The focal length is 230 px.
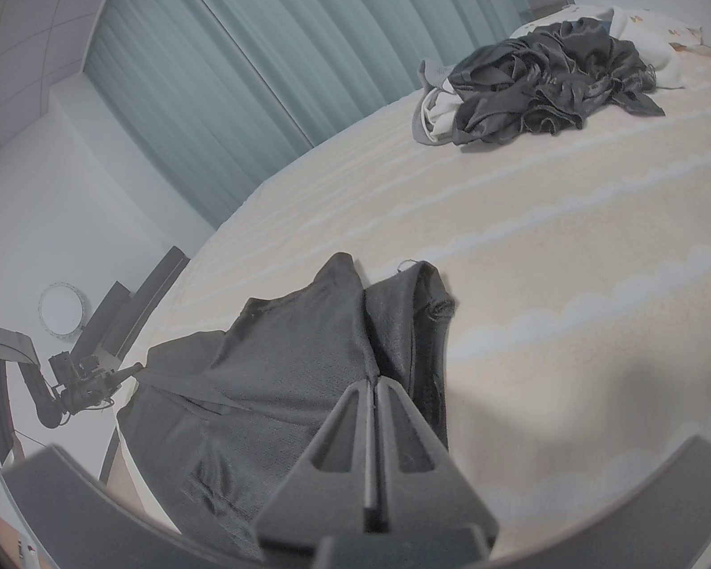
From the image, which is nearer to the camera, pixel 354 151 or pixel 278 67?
pixel 354 151

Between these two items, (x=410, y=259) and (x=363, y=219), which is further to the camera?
(x=363, y=219)

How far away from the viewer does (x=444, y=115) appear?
0.247 metres

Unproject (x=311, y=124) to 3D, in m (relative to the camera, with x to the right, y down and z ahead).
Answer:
(-0.315, -1.079, 1.358)

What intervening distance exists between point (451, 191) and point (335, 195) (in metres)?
0.225

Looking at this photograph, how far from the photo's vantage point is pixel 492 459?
0.076 metres

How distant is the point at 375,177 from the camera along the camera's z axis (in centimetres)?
33.0

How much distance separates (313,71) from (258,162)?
2.727 feet

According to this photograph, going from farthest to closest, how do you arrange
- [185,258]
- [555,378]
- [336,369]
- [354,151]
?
[185,258] → [354,151] → [336,369] → [555,378]

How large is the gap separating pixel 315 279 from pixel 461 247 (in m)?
0.128

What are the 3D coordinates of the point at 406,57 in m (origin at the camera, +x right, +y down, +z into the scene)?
(0.278, -1.268, 0.932)

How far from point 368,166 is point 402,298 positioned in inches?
13.35

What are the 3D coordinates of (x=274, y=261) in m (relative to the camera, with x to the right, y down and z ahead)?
(-0.123, -0.034, 0.342)

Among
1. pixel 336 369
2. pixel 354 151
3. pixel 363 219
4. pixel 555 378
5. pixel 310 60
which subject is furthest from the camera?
pixel 310 60

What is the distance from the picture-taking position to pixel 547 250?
11.3cm

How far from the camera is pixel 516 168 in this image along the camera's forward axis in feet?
0.555

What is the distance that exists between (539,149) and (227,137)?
2.062m

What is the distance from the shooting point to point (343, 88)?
1.138 m

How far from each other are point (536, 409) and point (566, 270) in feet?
0.251

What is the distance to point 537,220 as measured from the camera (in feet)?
0.422

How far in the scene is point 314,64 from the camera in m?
1.045

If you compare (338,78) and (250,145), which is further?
(250,145)

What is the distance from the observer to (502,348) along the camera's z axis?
0.102 meters
